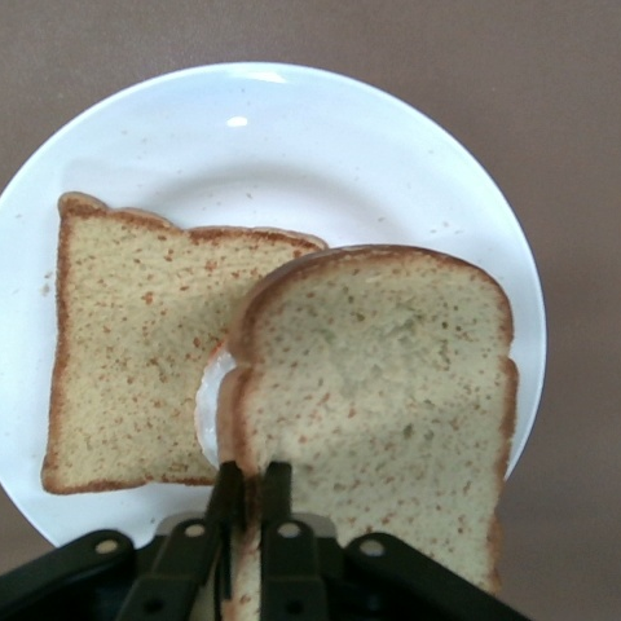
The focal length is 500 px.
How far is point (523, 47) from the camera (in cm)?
20.2
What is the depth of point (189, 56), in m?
0.197
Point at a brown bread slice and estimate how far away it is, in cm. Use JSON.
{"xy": [132, 348], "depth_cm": 19.0}
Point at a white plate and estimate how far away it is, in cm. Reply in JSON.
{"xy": [261, 130], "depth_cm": 18.2}
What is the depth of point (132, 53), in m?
0.196
